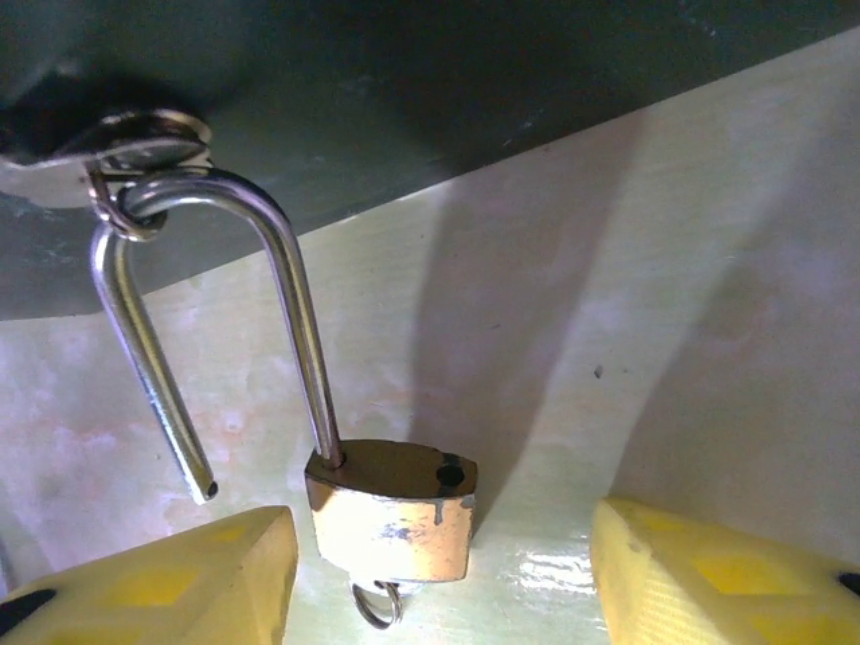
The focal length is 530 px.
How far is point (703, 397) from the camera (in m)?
0.08
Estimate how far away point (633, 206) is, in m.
0.09
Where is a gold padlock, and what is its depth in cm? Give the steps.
Position in the image: (393, 511)
Edges: (310, 504), (472, 518)
Apparent span = √((472 − 310)² + (518 − 504)²) = 163 px
Actual span ≈ 2.9 cm
Distance from the camera = focal length × actual span ÷ apparent span = 530 × 2.9 ÷ 163 = 9.4 cm
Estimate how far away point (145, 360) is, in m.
0.07
